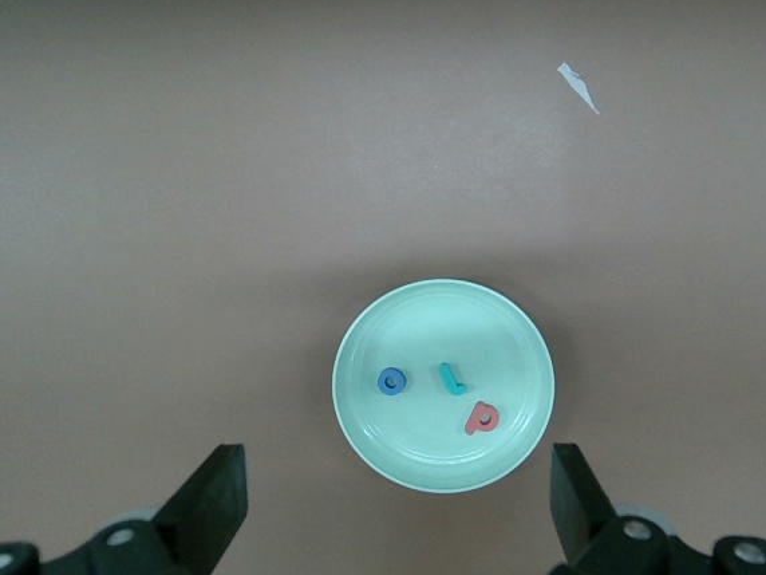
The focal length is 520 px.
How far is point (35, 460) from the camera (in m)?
0.510
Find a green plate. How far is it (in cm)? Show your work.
Position in the image: (465, 350)
Endpoints: (366, 308), (520, 463)
Apparent span = √((520 - 366)² + (463 - 308)²) = 218 px
Real span ≈ 19.6 cm
Distance from the camera = focal length × real span / apparent span = 520 × 19.6 / 218 = 46.8 cm
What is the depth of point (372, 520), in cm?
50.5
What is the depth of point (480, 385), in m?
0.481
